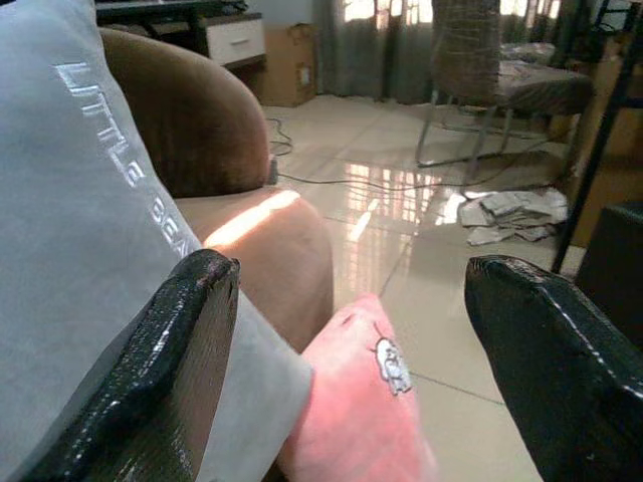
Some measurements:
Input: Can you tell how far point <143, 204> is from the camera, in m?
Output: 0.261 m
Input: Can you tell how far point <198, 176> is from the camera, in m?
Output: 0.825 m
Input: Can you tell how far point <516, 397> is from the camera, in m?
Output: 0.083 m
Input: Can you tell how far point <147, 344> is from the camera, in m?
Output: 0.062 m
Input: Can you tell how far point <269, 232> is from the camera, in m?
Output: 0.654 m
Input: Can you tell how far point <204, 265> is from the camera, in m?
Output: 0.087 m
